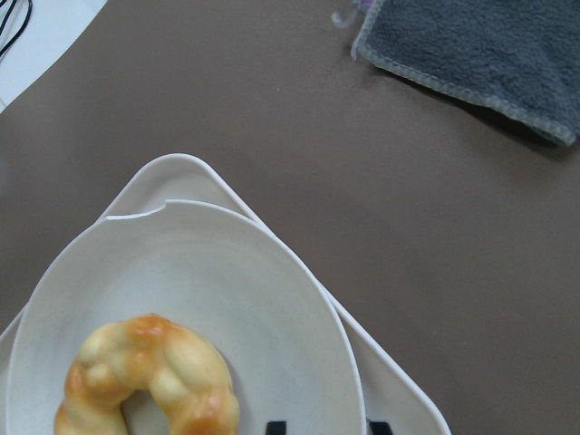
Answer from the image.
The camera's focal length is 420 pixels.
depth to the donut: 18.9 cm.
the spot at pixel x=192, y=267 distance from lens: 22.5 cm.
